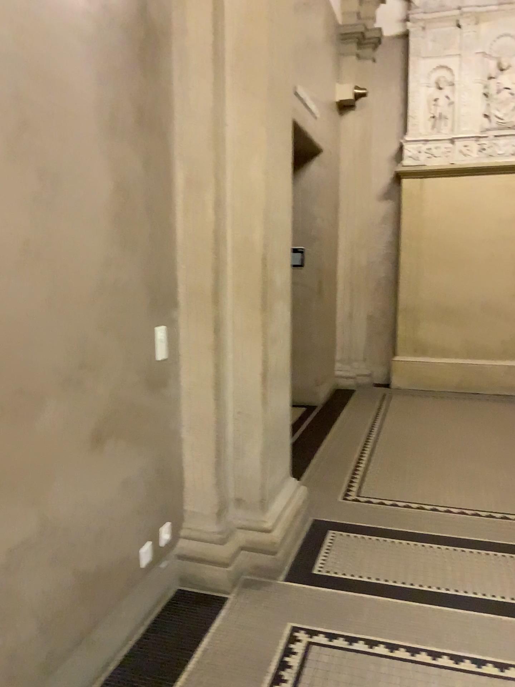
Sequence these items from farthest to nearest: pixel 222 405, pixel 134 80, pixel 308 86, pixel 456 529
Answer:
pixel 308 86, pixel 456 529, pixel 222 405, pixel 134 80

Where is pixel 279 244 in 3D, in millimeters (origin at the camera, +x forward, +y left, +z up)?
(2943, -105, 500)

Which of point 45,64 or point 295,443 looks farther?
point 295,443

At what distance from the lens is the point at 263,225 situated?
2.75 m

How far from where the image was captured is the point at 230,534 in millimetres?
2766

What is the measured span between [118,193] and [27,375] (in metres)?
0.79

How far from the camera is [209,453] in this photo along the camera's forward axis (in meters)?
2.72

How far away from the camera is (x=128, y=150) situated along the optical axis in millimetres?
2154

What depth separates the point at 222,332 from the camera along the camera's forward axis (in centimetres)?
272

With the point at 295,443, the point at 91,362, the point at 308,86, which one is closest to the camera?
the point at 91,362

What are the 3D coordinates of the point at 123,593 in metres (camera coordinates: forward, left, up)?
(2.25, 0.53, -0.99)

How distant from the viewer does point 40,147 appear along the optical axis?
5.49 ft

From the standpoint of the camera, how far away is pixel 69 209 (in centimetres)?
182

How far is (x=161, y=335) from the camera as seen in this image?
248 cm

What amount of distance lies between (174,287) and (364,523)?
1816 mm

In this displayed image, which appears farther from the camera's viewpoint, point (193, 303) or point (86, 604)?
point (193, 303)

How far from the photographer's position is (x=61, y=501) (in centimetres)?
183

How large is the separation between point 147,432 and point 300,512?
4.10ft

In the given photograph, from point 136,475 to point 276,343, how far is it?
104 centimetres

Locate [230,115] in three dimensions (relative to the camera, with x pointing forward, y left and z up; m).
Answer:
(2.62, 0.13, 1.04)

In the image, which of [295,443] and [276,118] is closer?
[276,118]

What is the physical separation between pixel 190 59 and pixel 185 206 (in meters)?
0.63

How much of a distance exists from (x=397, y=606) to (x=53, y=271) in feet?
6.50
